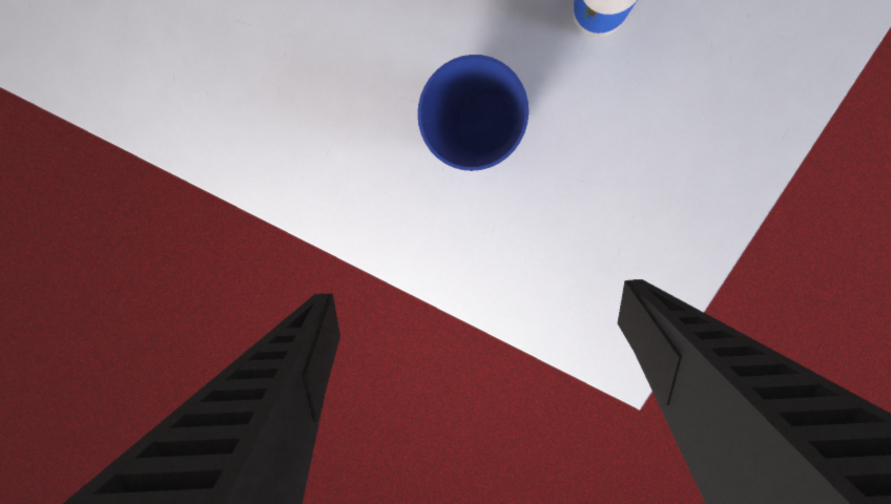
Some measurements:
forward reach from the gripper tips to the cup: 37.6cm
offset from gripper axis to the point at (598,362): 16.5cm right, 26.8cm down
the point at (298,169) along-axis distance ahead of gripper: 40.5cm
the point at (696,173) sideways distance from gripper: 24.2cm right
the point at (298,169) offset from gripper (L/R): 16.4cm left
